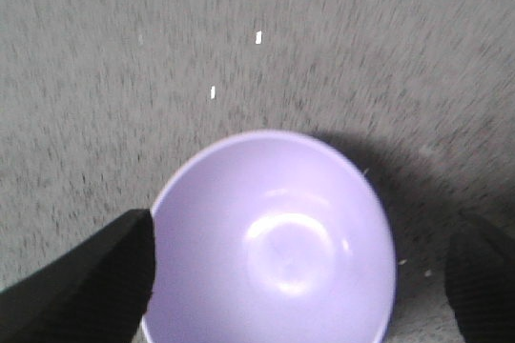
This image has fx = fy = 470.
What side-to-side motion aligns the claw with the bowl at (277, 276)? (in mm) 14 mm left
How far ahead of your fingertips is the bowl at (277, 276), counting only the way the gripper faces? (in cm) Approximately 12 cm
